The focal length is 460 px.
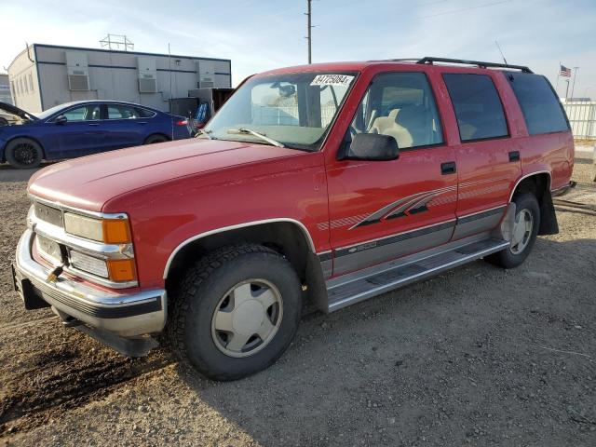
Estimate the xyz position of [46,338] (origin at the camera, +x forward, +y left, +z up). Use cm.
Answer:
(329, 180, -82)

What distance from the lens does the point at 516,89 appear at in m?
4.56

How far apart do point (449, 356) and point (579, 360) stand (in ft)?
2.84

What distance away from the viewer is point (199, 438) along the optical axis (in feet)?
7.87

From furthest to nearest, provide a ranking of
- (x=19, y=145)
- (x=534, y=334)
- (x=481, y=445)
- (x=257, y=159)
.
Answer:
(x=19, y=145) > (x=534, y=334) > (x=257, y=159) > (x=481, y=445)

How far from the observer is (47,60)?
2148cm

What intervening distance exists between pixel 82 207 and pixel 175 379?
122 centimetres

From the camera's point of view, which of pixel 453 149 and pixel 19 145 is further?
pixel 19 145

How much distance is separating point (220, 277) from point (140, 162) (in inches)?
37.2

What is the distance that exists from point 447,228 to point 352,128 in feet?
4.43

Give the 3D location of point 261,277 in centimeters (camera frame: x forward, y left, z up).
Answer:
(275, 22, -33)

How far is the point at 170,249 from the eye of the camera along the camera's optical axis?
7.89ft

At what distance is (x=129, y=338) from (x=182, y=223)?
2.39 feet

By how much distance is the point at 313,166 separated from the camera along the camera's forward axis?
2.89 meters

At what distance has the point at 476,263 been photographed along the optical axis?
5016 millimetres

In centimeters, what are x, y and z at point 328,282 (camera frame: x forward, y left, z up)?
(323, -21, -42)

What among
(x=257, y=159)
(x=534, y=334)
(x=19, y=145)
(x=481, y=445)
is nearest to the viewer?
(x=481, y=445)

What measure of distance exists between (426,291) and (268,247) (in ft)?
6.03

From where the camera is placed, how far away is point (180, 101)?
23484 millimetres

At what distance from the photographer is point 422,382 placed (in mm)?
2871

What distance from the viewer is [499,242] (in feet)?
14.6

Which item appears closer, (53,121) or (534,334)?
(534,334)

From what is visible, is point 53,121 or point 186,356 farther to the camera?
point 53,121
